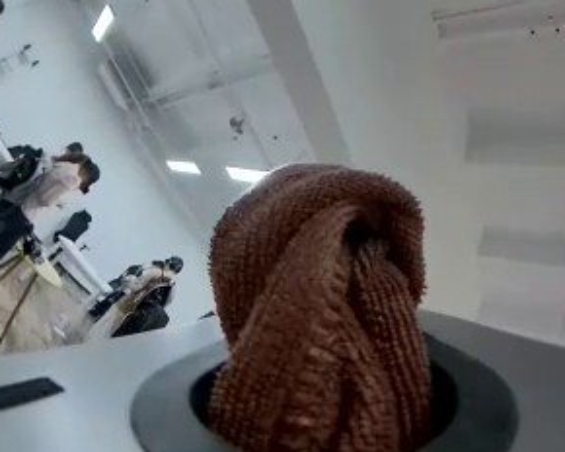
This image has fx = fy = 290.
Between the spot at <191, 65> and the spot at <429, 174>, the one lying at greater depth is the spot at <191, 65>.
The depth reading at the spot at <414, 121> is 5.5 feet.
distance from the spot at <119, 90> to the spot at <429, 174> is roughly 20.8 feet
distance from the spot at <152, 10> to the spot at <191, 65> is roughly 3.5 feet
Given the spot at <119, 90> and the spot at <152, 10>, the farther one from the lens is the spot at <119, 90>.
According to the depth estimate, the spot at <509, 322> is 12.3 feet from the camera.
